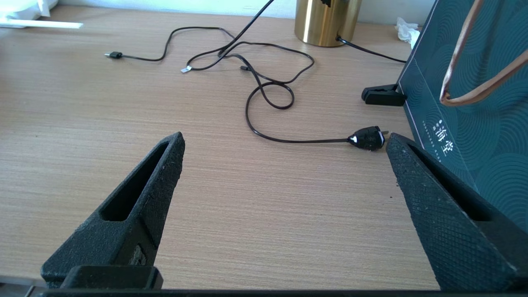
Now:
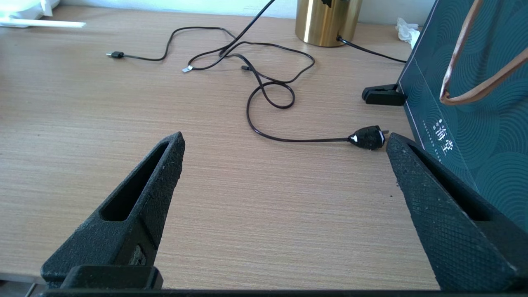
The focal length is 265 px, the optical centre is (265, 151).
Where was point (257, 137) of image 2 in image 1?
[256, 137]
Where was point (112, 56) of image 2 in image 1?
[110, 56]
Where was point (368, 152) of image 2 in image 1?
[368, 153]
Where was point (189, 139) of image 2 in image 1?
[188, 140]
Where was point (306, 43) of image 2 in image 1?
[305, 43]
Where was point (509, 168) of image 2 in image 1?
[510, 170]
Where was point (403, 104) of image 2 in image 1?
[403, 104]
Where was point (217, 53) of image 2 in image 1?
[216, 54]
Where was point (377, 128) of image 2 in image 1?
[376, 128]
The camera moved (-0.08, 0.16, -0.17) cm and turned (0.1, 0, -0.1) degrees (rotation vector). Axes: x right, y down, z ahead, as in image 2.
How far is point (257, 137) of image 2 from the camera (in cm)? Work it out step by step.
In image 1: (256, 137)
Lens distortion: small
Corrected for the turn = (256, 137) rotated by (-0.1, 0, 0.1) degrees = (256, 137)
Parallax in x = 256 - 257 = -1 px, too small to triangulate
Estimated depth ≈ 35.2 cm
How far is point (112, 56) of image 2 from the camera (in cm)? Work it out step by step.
In image 1: (110, 56)
Lens distortion: small
Corrected for the turn = (110, 56) rotated by (-0.1, 0, 0.1) degrees = (110, 56)
Parallax in x = 110 - 112 = -2 px, too small to triangulate
Estimated depth ≈ 46.6 cm
